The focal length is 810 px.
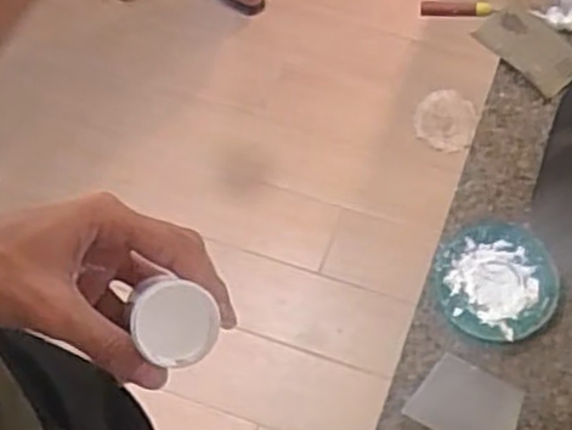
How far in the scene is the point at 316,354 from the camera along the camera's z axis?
6.684 feet

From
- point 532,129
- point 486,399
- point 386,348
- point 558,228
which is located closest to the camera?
point 486,399

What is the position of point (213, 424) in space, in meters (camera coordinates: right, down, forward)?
(-0.169, 0.494, 1.973)

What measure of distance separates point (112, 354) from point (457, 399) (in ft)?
2.45

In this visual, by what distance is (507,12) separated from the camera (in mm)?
1305

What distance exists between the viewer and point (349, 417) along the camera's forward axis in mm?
1937

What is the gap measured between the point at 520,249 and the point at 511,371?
16.7 centimetres

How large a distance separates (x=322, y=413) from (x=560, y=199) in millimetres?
810

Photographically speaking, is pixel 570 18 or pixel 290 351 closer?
pixel 570 18

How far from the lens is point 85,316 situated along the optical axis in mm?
388

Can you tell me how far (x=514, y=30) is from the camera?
1.27m

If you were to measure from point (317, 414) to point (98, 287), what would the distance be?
1.58m

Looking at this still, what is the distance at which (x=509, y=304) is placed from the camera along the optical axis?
3.567 feet

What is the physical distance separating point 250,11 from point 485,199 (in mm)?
1521

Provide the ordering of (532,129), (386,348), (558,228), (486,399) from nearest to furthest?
1. (486,399)
2. (532,129)
3. (558,228)
4. (386,348)

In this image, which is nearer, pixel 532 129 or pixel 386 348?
pixel 532 129

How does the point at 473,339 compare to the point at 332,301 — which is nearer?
the point at 473,339

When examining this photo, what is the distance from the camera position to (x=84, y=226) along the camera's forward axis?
1.318 ft

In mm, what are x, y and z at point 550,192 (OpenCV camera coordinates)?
(493, -41, 1476)

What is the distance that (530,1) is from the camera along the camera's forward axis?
51.65 inches

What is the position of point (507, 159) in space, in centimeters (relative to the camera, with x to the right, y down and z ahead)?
(33.1, -8.3, 119.3)

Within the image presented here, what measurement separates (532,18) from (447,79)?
1094 millimetres

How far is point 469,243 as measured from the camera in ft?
3.66
